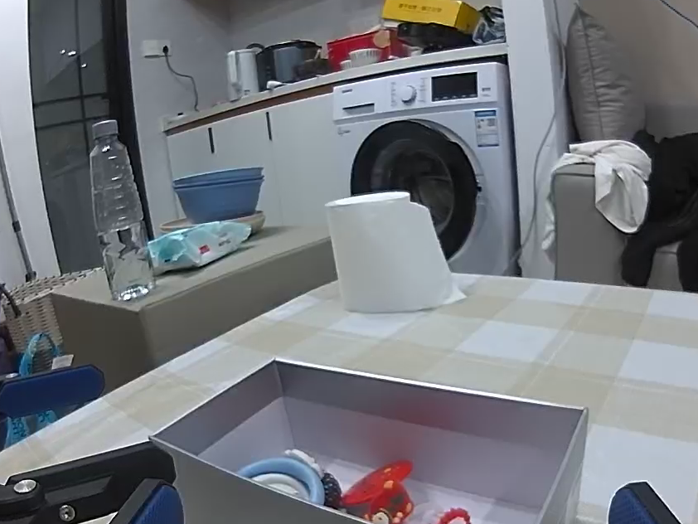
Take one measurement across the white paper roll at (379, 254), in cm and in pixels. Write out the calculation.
Actual size ≈ 11.8 cm
Edges: (334, 262), (439, 244)
Size in the image = sqrt((439 - 334)^2 + (262 - 244)^2) = 107 px
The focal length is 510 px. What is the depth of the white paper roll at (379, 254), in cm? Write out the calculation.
Depth = focal length * actual size / size in the image = 510 * 11.8 / 107 = 56.2 cm
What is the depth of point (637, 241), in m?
1.071
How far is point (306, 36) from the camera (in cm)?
219.0
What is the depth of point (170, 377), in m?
0.443
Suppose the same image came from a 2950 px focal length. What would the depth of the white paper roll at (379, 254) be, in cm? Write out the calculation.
Depth = focal length * actual size / size in the image = 2950 * 11.8 / 107 = 325.3 cm
